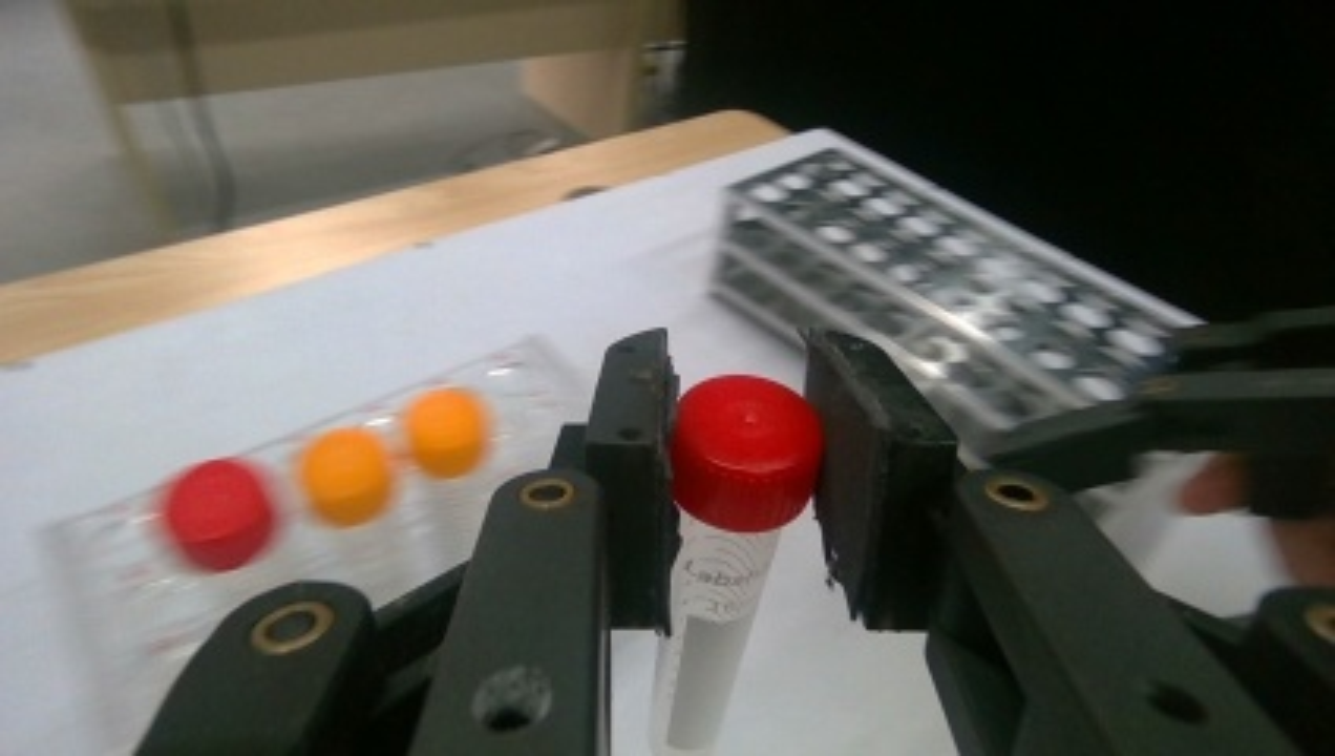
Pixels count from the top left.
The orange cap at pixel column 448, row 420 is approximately 2 cm in width.
